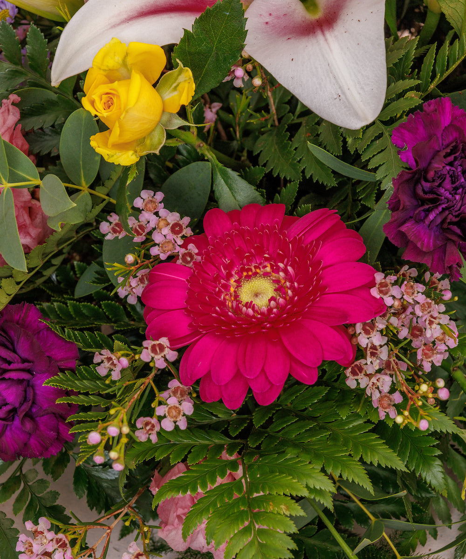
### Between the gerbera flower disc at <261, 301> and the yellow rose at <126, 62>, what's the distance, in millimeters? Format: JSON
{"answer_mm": 120}

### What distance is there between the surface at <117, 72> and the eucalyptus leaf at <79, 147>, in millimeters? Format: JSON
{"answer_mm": 70}

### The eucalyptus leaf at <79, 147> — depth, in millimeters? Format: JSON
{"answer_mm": 356}

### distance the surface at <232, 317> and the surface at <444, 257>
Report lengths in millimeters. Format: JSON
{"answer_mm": 94}

